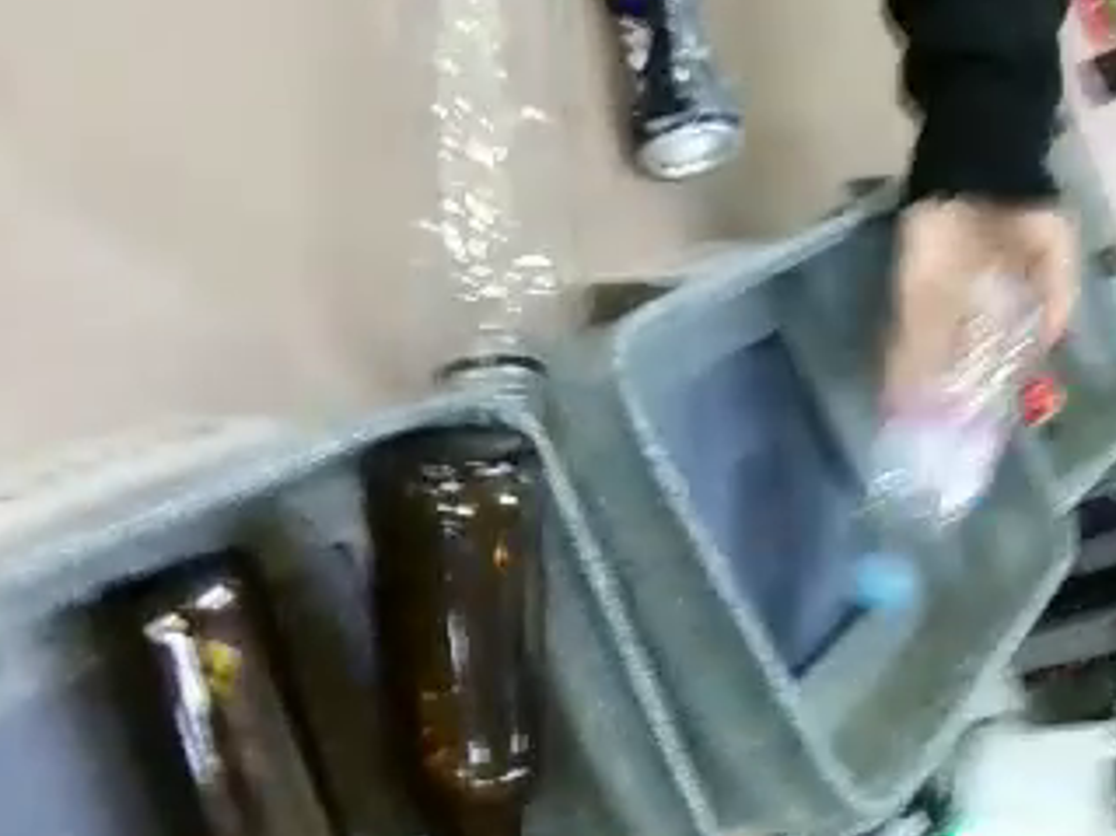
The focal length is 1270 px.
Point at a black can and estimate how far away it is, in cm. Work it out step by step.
Pixel: (666, 50)
Opposite edges: (621, 62), (709, 39)
Apparent span = √((709 − 621)² + (62 − 39)²) = 91 px
Real span ≈ 4.8 cm
Distance from the camera = focal length × real span / apparent span = 1270 × 4.8 / 91 = 67.0 cm
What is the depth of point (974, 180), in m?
0.557
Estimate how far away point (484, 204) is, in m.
0.516
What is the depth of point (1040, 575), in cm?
66.1
